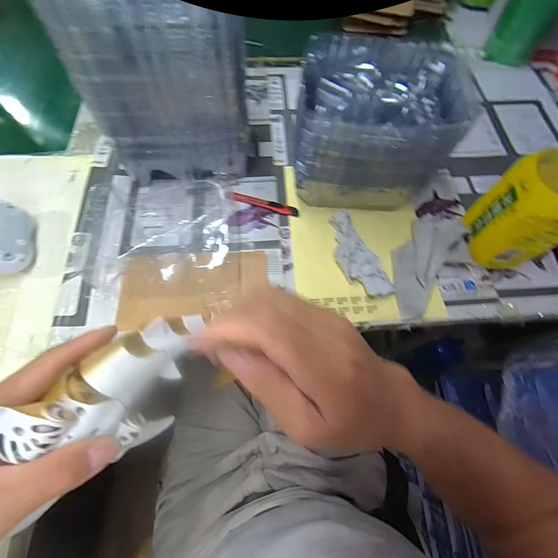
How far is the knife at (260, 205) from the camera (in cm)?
46.7
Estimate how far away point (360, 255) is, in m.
0.400
